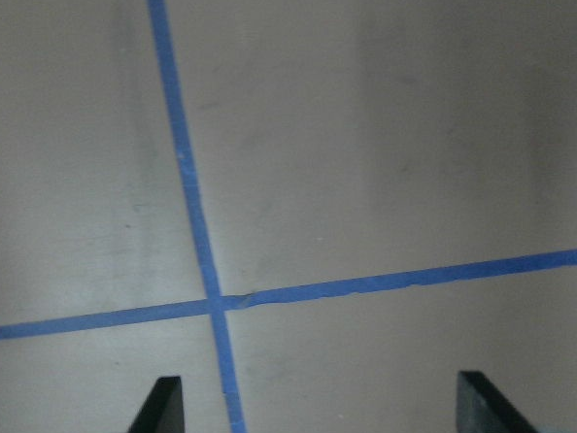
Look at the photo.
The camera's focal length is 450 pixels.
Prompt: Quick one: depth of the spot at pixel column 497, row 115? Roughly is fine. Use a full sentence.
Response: The spot at pixel column 497, row 115 is at a depth of 25 centimetres.

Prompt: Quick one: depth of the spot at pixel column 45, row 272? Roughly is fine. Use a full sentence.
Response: The spot at pixel column 45, row 272 is at a depth of 29 centimetres.

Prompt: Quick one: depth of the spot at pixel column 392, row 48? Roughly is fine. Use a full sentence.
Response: The spot at pixel column 392, row 48 is at a depth of 24 centimetres.

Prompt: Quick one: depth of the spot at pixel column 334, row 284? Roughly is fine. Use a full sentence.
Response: The spot at pixel column 334, row 284 is at a depth of 28 centimetres.

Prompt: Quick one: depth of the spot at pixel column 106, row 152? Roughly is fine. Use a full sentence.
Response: The spot at pixel column 106, row 152 is at a depth of 27 centimetres.

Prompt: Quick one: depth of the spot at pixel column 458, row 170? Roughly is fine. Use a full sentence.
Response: The spot at pixel column 458, row 170 is at a depth of 26 centimetres.

